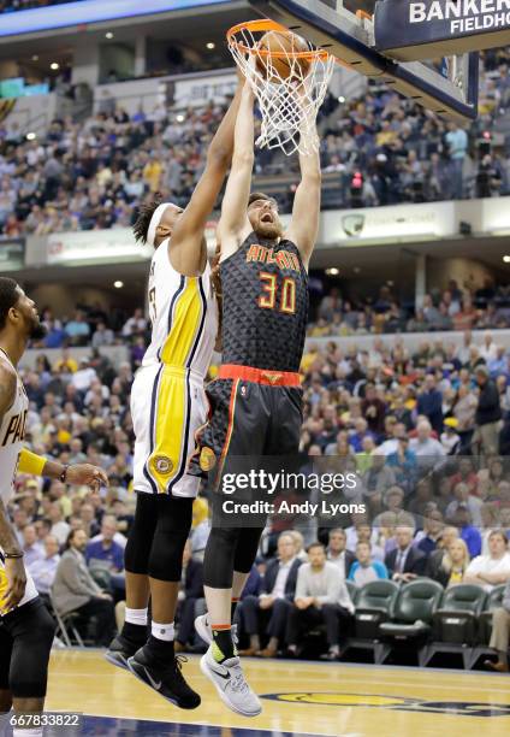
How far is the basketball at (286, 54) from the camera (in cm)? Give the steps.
Edges: (256, 60), (309, 60)
Physical span ≈ 28.9 cm
Span in pixels = 309 - 256 = 53 px
Focal length ≈ 1230 px
Depth = focal length * physical span / span in pixels = 1230 * 28.9 / 53 = 670.7 cm
